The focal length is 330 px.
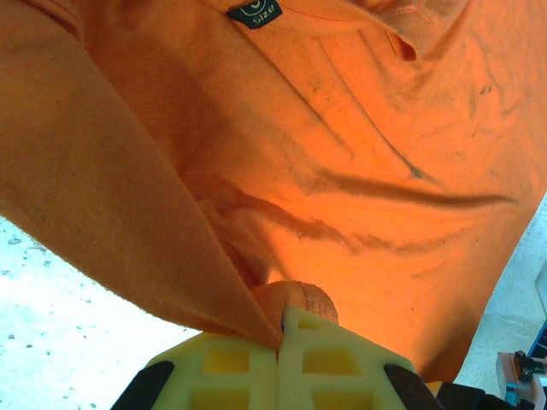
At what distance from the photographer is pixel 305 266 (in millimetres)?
217

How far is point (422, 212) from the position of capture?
0.279 meters

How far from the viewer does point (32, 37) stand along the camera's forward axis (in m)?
0.097

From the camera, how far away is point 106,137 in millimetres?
91

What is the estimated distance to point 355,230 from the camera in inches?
9.38

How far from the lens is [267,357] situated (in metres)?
0.065

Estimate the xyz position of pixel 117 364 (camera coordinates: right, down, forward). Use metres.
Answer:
(-0.079, 0.081, 0.166)

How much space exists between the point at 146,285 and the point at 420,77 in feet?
0.787

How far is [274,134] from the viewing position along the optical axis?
18.0 cm

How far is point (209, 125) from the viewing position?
0.522 feet

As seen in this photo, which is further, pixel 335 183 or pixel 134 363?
pixel 335 183

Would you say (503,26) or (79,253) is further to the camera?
(503,26)

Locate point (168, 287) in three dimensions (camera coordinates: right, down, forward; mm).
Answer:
(-24, 19, 78)

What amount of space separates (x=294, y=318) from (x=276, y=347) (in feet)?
0.048

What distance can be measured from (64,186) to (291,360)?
6.9 cm

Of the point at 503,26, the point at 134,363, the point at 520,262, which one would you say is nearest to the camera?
the point at 134,363

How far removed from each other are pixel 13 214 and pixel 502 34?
36.8 cm

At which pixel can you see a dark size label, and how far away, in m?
[254,12], 0.145 m
